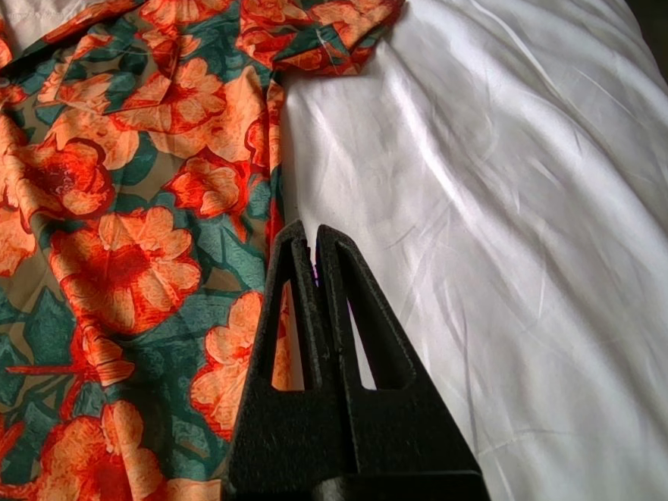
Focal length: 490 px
need distance point (305,101) to point (520,229)
Give it in inches. No need to be exact.

8 inches

Tell me how far into the scene point (45,348) sits, measured from the camera. Give it in inches. No need to be exact.

11 inches

From the camera's point of view, is point (530,154) or point (32,491) farther away?

point (530,154)

Hey, which is nearer the camera, point (303,72) or point (520,229)?

point (520,229)

ok so point (642,377) and point (305,101), which one is further away from the camera in this shot

point (305,101)

